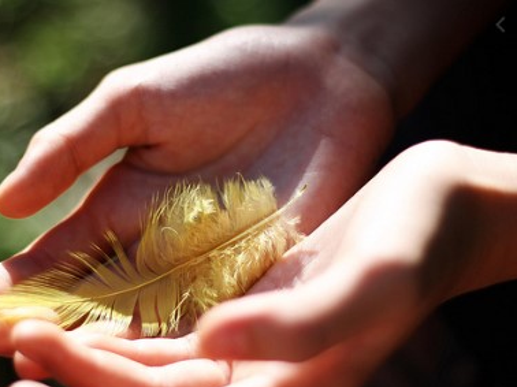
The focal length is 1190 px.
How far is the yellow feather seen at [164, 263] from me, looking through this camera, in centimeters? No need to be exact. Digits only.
39
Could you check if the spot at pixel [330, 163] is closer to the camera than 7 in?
No.
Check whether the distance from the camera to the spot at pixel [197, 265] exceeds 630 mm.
No.
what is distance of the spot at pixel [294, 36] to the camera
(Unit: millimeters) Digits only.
434
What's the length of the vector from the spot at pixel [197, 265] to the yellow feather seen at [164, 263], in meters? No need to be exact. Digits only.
0.01
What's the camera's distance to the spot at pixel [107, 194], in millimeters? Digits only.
401
